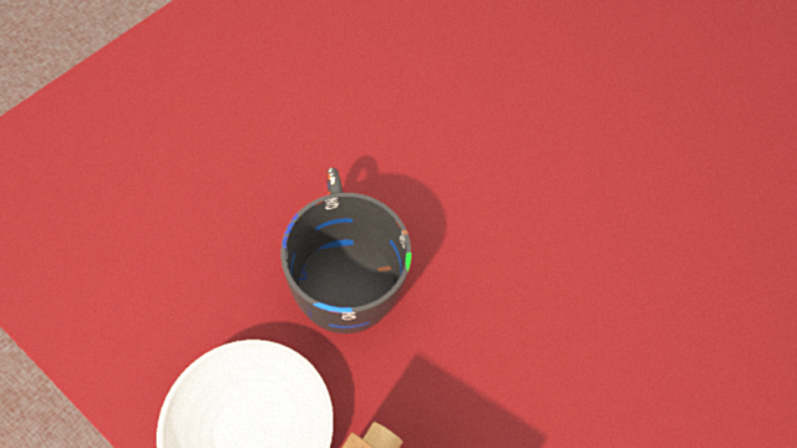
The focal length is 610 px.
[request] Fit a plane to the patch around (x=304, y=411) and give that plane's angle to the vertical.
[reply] 54°
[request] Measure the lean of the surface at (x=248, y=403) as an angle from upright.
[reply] 90°
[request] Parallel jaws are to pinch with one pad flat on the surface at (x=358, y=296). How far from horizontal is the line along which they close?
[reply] 90°
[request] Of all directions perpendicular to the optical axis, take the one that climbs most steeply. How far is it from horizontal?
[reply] 26°
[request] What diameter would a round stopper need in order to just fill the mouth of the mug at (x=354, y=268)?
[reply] 8.7 centimetres
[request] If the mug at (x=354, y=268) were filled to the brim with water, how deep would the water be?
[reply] 7.0 centimetres
